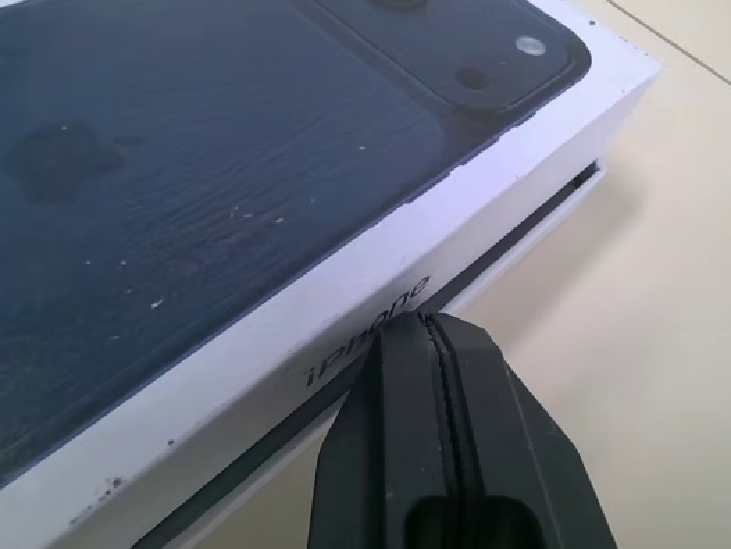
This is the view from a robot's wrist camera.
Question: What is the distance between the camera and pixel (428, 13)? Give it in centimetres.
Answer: 12.4 centimeters.

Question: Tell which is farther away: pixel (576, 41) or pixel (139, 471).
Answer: Pixel (576, 41).

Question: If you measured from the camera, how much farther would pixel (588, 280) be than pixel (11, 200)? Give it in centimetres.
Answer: 7.1 centimeters.

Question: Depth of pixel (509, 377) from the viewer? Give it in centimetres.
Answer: 7.3 centimeters.

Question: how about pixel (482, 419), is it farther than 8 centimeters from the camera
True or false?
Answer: False.

